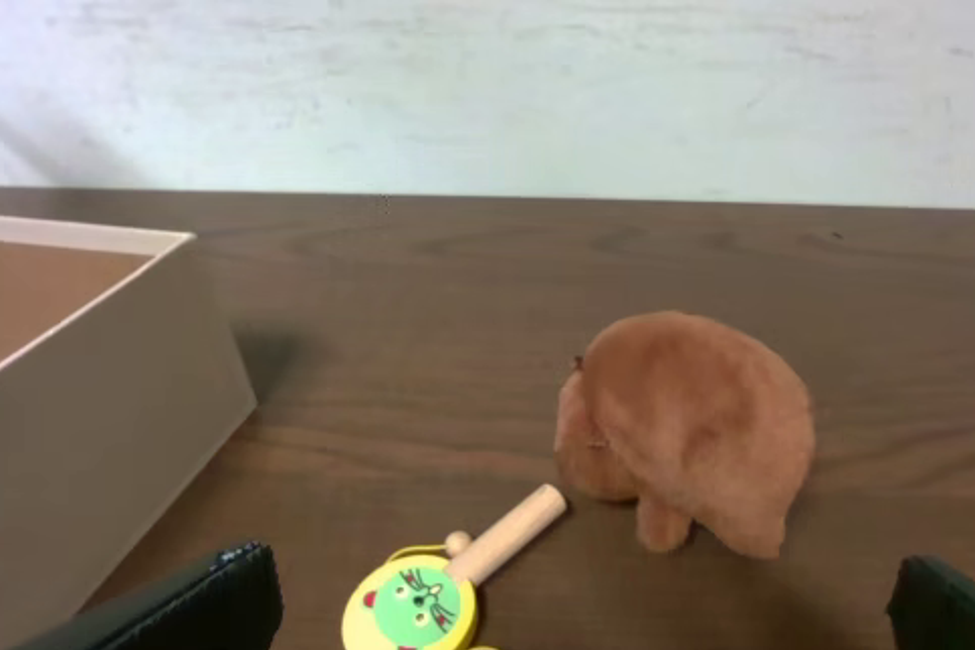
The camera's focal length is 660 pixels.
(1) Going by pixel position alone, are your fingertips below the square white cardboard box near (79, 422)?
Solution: yes
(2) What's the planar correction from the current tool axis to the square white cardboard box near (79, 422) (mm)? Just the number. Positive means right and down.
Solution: [-190, 52]
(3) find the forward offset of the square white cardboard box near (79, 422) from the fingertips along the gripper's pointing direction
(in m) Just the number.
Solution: 0.140
